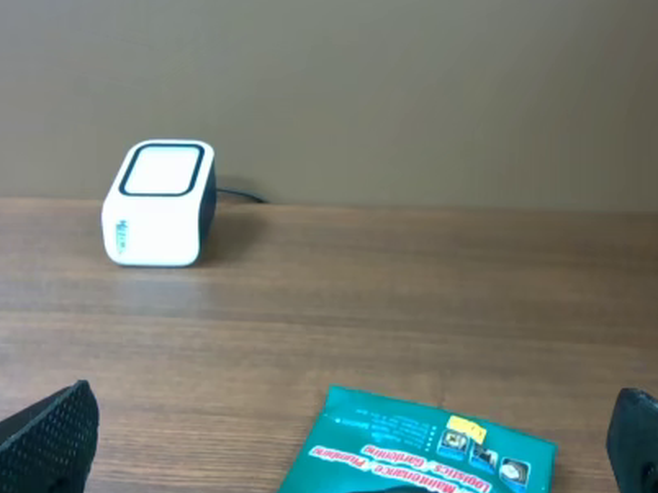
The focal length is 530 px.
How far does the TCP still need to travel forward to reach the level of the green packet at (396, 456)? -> 13.3 cm
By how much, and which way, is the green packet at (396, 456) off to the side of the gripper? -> 2.2 cm right
